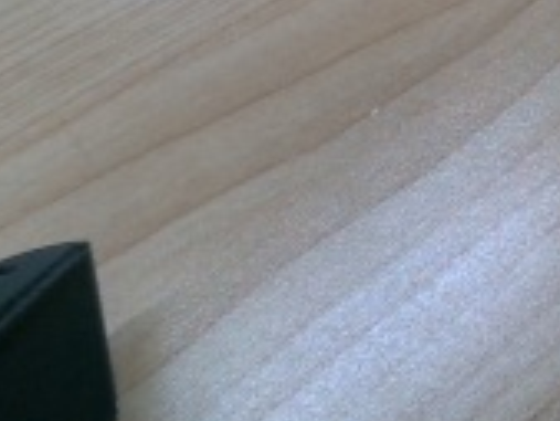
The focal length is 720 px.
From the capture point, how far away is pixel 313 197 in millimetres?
111

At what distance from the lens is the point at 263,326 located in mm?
102

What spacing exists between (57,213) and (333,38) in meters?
0.05

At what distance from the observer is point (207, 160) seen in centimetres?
11.6

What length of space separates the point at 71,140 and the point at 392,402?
6.5cm

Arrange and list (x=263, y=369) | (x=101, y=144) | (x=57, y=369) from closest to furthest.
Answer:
(x=57, y=369)
(x=263, y=369)
(x=101, y=144)

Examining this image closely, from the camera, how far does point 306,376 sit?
0.10 meters

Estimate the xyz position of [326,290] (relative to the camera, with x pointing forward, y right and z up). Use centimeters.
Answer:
(10.3, 0.7, -1.1)

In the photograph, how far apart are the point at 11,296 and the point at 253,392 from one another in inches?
1.40

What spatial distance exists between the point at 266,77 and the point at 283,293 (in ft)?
0.13

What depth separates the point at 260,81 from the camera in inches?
4.82

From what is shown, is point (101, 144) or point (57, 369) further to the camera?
point (101, 144)

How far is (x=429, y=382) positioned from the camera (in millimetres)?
94

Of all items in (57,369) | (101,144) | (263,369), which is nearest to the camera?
(57,369)

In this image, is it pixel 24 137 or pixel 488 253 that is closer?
pixel 488 253

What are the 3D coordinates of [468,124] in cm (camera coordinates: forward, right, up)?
(11.3, 3.0, 1.4)

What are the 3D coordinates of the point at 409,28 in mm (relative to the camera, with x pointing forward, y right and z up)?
(124, 22, 31)

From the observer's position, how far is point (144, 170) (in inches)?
4.61

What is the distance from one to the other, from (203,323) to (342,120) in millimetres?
39

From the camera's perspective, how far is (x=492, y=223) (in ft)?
0.34

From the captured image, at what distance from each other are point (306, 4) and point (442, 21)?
24 mm

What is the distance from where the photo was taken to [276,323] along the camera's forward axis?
10.2cm

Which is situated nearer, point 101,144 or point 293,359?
point 293,359
